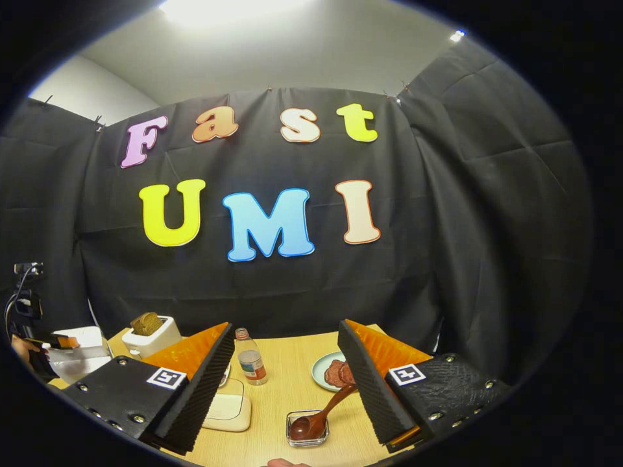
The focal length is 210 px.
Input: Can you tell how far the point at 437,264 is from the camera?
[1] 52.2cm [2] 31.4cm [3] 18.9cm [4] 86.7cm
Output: 4
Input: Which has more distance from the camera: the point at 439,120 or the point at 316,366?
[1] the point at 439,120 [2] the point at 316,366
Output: 1
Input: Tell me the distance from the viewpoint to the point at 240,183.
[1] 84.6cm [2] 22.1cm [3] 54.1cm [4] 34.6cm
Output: 1
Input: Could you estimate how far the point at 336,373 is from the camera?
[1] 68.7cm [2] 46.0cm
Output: 2
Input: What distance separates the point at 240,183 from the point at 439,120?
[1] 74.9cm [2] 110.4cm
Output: 2
